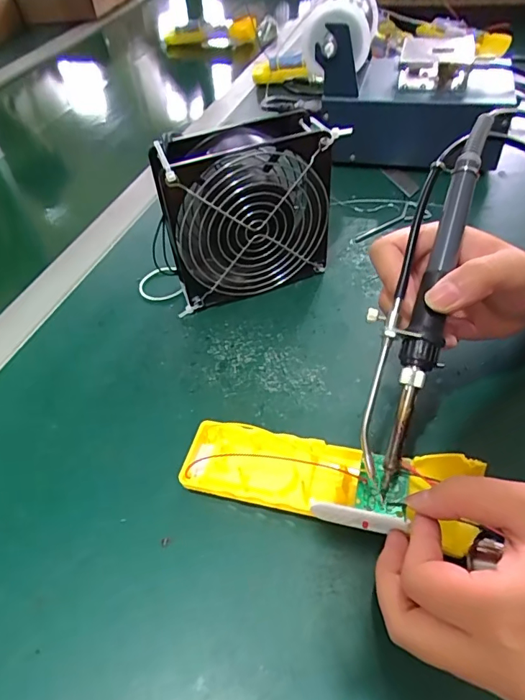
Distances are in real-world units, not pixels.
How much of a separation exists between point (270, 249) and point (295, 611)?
0.24m

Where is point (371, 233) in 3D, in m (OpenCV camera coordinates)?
(0.099, -0.107, 0.428)

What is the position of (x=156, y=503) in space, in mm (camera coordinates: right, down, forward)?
(-63, 91, 278)

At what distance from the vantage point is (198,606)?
0.801ft

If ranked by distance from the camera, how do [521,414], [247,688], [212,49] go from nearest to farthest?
1. [247,688]
2. [521,414]
3. [212,49]

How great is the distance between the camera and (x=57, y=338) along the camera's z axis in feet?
1.20

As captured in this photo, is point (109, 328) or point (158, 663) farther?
point (109, 328)

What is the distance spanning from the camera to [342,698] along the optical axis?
214mm

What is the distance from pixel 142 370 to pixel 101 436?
0.06m

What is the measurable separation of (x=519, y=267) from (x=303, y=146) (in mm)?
157

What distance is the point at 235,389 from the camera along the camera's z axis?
0.33 m

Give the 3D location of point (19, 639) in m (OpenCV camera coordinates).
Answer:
(-0.123, 0.147, 0.238)

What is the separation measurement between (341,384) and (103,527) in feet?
0.57

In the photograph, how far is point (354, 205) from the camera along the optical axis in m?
0.46

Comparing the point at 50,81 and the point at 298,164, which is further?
the point at 50,81

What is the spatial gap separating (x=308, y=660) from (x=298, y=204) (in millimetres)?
278

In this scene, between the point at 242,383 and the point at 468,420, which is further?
the point at 242,383

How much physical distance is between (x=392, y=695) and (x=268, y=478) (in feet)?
0.38

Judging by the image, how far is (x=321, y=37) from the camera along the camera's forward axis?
1.402 ft

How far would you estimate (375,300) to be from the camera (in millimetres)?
376

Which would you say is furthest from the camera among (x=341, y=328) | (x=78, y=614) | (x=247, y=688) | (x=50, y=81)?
(x=50, y=81)

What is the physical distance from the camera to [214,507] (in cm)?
27.5

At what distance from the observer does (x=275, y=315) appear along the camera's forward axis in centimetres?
37.2
